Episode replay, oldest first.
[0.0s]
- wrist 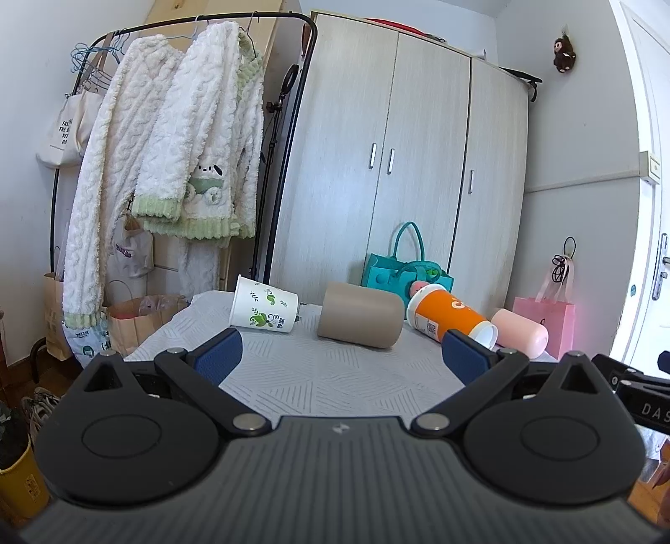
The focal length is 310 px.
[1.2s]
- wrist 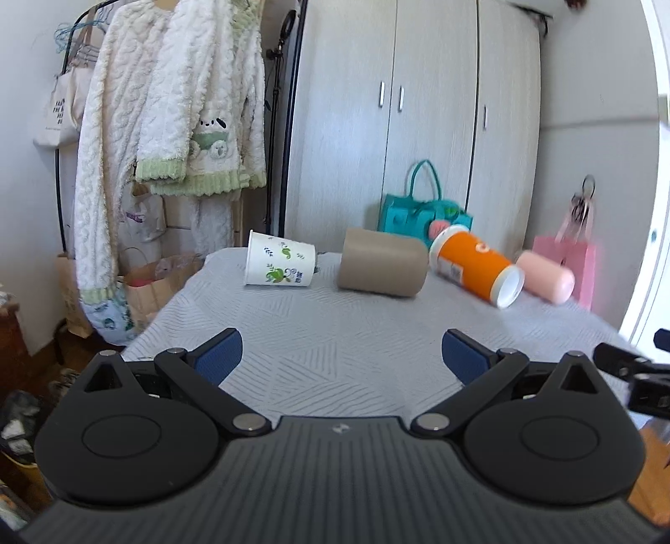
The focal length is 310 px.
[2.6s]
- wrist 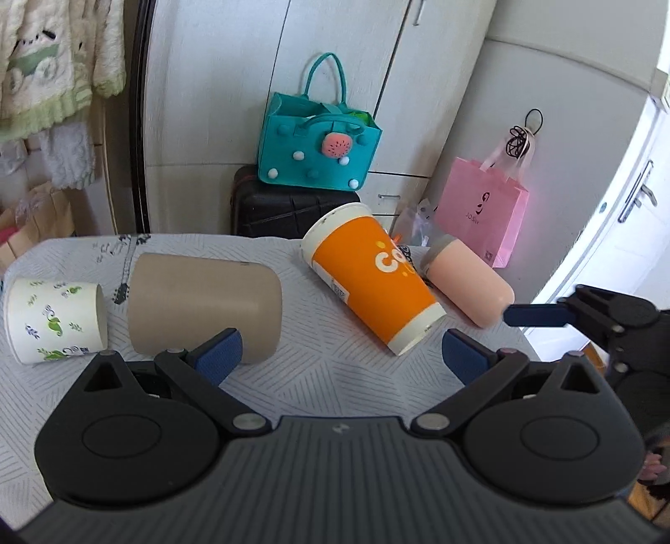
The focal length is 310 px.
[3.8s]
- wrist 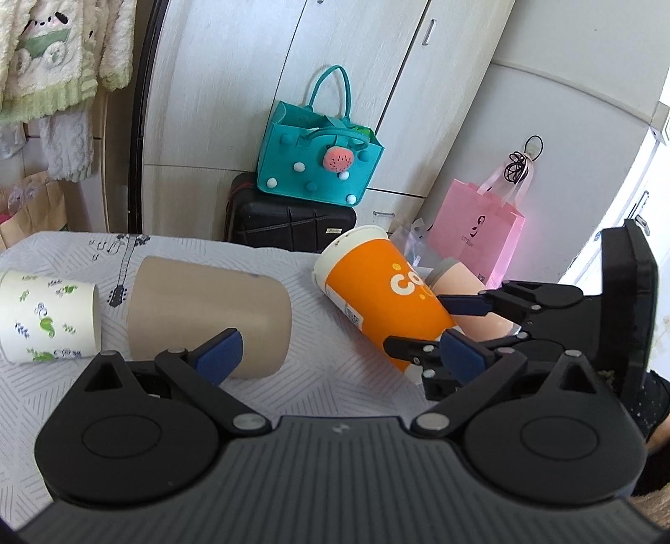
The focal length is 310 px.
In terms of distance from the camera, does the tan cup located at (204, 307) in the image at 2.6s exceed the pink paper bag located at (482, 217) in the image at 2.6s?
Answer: no
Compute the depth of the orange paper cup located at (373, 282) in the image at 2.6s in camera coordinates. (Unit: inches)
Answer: 10 inches
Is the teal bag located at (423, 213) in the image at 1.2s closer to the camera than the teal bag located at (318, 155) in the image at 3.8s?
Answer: no
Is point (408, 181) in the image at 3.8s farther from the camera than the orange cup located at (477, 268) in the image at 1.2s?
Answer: yes
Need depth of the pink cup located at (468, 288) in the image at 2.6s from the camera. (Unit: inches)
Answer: 13 inches
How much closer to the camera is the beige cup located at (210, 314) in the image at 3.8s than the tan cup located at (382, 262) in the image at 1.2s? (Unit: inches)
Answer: 7 inches
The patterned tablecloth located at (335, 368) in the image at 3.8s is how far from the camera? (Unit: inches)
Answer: 10 inches
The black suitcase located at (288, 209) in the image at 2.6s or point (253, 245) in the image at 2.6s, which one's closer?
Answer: point (253, 245) in the image at 2.6s
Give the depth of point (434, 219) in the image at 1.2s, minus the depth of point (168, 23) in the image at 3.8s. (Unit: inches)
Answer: 16 inches
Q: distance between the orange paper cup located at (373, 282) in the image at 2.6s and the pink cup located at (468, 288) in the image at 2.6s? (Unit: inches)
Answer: 5 inches
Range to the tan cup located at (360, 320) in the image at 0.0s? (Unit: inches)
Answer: 15 inches
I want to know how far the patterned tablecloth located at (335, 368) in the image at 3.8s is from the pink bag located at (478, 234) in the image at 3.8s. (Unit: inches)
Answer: 31 inches
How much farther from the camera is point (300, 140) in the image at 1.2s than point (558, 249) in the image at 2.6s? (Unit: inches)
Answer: 12 inches
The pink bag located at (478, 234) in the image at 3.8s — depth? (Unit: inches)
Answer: 35 inches
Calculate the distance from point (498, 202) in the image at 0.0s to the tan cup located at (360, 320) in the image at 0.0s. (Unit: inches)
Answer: 44 inches
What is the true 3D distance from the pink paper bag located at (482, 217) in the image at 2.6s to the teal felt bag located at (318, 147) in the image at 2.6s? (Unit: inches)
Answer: 21 inches
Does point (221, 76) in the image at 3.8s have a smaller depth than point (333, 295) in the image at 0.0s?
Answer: no
